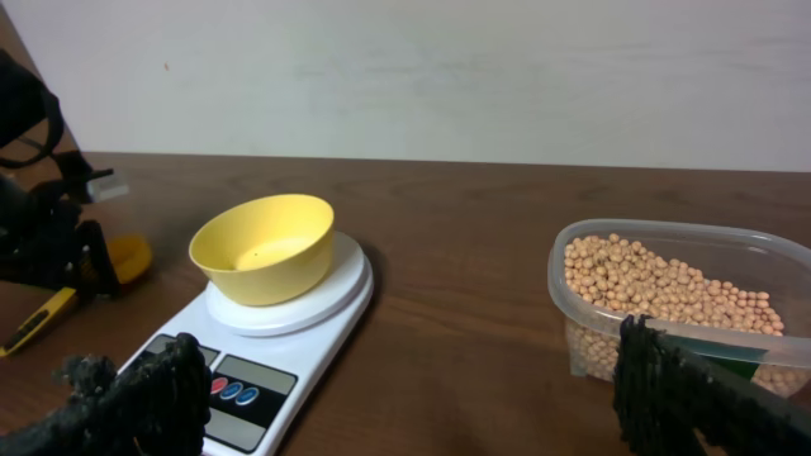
**Question:** Would turning the camera left swing it away from or toward the scale at pixel (269, 346)?
**Answer:** toward

**Question:** Suppose the bowl at pixel (260, 248) gets flicked horizontally so it crosses the whole picture before leaving. Does it go left or right?
**Answer:** right

